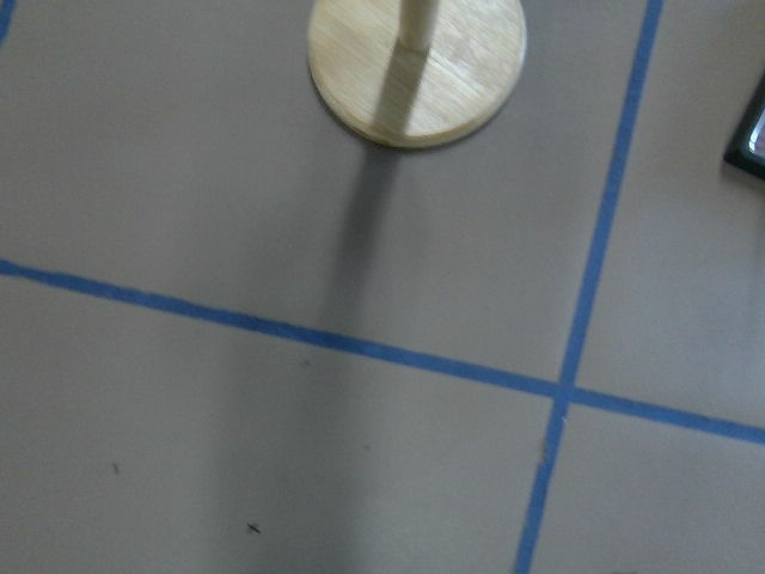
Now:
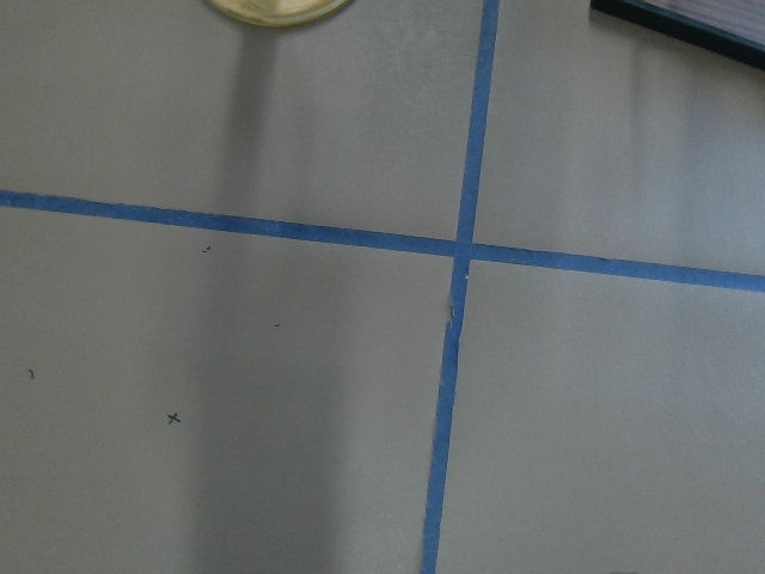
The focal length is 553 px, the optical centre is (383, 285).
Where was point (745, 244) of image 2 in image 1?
out of view
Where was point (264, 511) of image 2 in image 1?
out of view
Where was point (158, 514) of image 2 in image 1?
out of view
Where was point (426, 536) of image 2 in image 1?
out of view
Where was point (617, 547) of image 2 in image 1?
out of view
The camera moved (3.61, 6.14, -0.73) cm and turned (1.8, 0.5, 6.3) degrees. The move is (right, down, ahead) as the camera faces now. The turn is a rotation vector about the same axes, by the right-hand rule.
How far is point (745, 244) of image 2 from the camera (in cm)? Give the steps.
Match in image 1: out of view, so can't triangulate
Estimated depth ≈ 35.0 cm
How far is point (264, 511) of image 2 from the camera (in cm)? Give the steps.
Match in image 1: out of view, so can't triangulate
Estimated depth ≈ 34.0 cm
